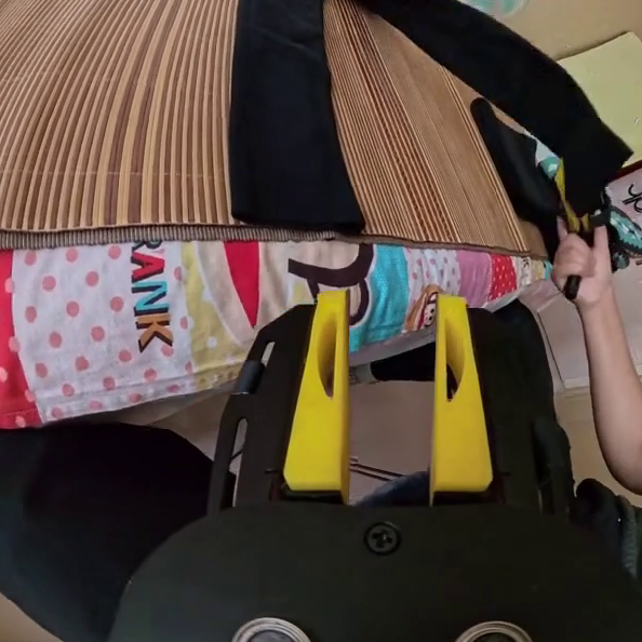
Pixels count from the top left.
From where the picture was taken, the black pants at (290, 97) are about 27.8cm away.
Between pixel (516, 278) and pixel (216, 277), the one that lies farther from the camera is pixel (516, 278).
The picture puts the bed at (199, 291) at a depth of 21.0cm.
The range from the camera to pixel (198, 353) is 21.5cm.
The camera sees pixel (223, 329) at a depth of 22.2cm.
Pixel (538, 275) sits 60.5cm from the camera.
